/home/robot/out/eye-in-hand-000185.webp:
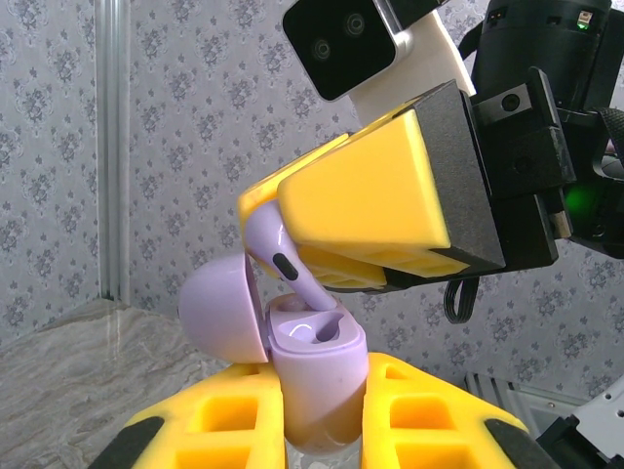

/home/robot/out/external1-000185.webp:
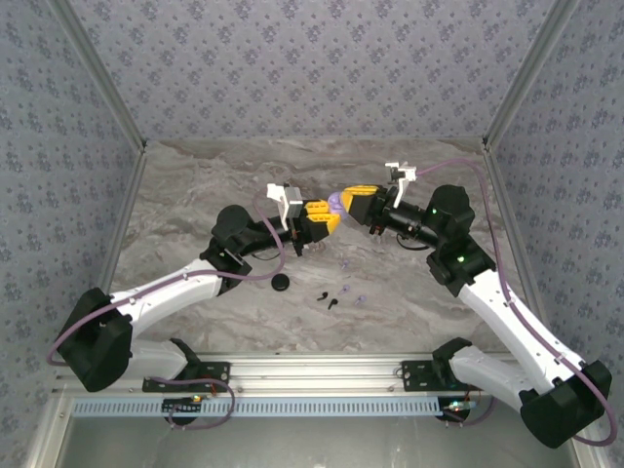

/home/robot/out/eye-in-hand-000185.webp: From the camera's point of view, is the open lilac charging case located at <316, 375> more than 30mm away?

yes

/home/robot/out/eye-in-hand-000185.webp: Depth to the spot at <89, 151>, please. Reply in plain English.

It's 702mm away.

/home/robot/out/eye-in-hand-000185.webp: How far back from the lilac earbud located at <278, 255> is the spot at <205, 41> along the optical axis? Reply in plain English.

The spot at <205, 41> is 568mm farther back.

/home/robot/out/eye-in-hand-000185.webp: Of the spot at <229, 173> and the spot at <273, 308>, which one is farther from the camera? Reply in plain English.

The spot at <229, 173> is further.

